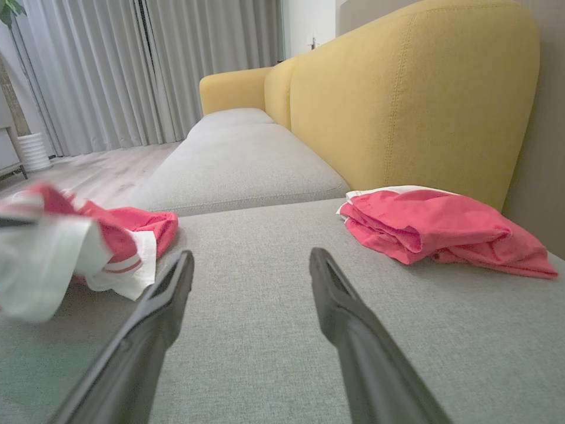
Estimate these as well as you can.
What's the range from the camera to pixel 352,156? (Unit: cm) Its depth is about 73.2 cm.
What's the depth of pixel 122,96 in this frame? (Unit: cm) Estimated at 327.1 cm.
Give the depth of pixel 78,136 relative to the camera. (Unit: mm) About 3321 mm.
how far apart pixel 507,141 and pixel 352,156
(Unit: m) ~0.295 m
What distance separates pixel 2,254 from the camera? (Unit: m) Depth: 0.148 m.
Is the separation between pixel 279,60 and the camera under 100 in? No
